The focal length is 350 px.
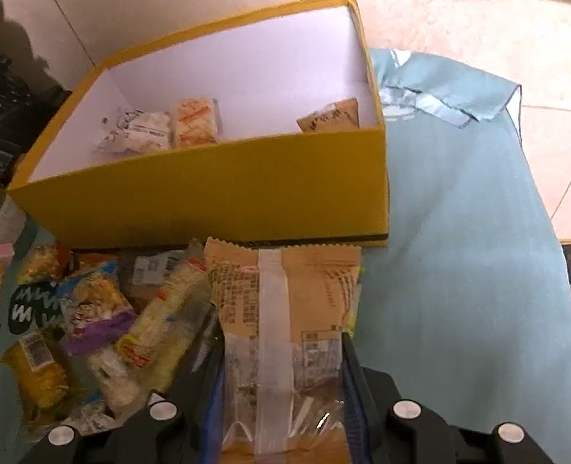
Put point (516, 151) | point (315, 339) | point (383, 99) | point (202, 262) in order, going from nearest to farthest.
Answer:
1. point (315, 339)
2. point (202, 262)
3. point (516, 151)
4. point (383, 99)

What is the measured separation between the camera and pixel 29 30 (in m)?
0.370

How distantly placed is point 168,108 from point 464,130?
1.202 ft

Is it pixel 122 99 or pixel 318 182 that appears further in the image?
pixel 122 99

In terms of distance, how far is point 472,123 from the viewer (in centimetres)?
32.2

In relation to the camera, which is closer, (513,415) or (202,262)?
(513,415)

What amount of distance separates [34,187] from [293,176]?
0.720ft

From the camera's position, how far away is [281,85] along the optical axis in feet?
1.319

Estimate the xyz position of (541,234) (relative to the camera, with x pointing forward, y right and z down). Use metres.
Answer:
(0.236, 0.211, -0.002)

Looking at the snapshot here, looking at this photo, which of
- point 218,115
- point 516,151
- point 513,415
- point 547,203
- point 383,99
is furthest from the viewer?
point 547,203

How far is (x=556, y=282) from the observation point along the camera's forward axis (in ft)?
0.687

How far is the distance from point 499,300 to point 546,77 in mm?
392

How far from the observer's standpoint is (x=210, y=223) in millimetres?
265

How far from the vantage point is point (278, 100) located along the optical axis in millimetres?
404

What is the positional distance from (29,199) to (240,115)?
0.833 feet

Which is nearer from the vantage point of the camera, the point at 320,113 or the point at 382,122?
the point at 382,122

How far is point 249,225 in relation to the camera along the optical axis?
262 millimetres

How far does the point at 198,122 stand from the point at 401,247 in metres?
0.256

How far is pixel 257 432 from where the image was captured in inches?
3.53

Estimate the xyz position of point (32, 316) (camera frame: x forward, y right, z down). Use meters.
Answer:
(0.314, -0.285, 0.090)

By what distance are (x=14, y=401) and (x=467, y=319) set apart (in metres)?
0.438

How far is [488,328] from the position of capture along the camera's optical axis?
0.688 feet

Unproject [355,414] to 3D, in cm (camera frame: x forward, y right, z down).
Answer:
(7.6, 1.7, 4.4)
